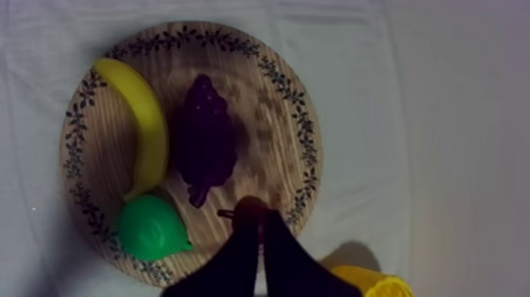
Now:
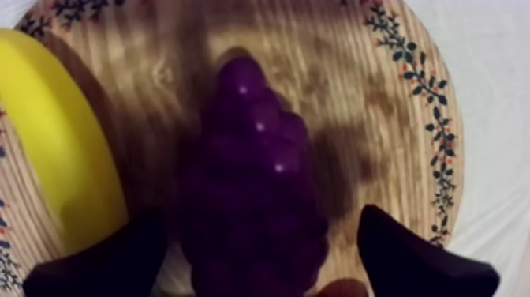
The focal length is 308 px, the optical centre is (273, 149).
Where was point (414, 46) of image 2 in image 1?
[284, 76]
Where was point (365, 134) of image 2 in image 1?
[258, 117]
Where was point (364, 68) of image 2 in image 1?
[257, 86]
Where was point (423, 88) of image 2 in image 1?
[289, 96]
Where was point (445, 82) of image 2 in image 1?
[303, 94]
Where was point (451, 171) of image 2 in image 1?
[312, 141]
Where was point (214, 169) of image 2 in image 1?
[191, 110]
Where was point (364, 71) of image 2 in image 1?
[257, 87]
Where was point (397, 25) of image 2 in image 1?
[274, 66]
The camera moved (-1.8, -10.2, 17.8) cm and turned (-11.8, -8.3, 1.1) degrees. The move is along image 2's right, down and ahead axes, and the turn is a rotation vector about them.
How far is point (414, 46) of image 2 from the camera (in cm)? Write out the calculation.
Match in image 1: (284, 76)
Lens distortion: too large to triangulate
Estimated depth ≈ 15.1 cm
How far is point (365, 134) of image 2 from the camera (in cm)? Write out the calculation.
Match in image 1: (258, 117)
Lens distortion: small
With the camera's turn undone = (258, 117) rotated by (11.8, 8.3, -1.1) degrees = (302, 50)
Shift in y = 50 − 134 = -84 px
Pixels from centre = 50 − 149 = -99 px
Depth = (focal length × move down − pixels from centre × move ahead) ÷ shift = (308 × (-10.2) − (-99) × 17.8) ÷ (-84) = (-3141.6 − (-1762.2)) ÷ (-84) = -1379.4 ÷ (-84) = 16.4 cm
